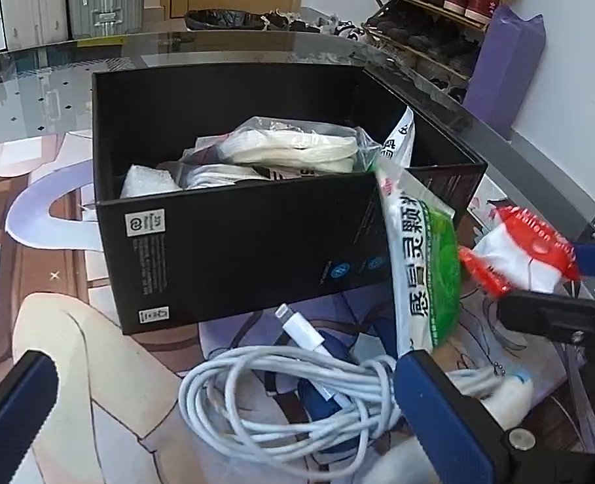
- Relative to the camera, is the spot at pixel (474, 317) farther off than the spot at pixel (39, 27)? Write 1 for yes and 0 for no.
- 0
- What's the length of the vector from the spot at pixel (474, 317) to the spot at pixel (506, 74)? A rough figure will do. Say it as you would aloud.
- one hundred thirty-four centimetres
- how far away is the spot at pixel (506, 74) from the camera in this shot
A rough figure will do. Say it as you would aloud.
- one hundred twenty centimetres
